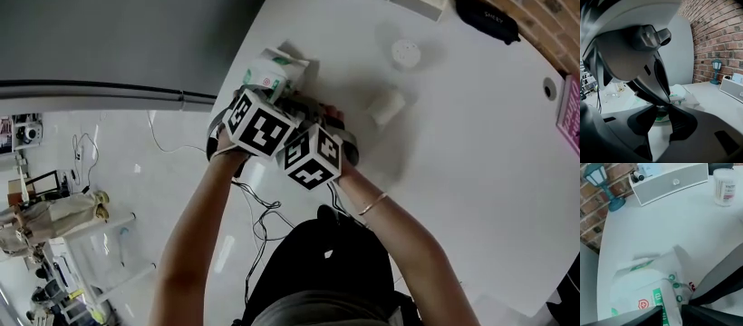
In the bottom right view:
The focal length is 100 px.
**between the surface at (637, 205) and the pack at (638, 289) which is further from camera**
The surface at (637, 205).

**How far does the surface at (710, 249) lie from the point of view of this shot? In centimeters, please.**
16.2 cm.

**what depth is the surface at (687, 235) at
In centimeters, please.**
19.5 cm.

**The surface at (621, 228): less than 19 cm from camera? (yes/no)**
No.

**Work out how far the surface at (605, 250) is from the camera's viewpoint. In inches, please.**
9.9 in.

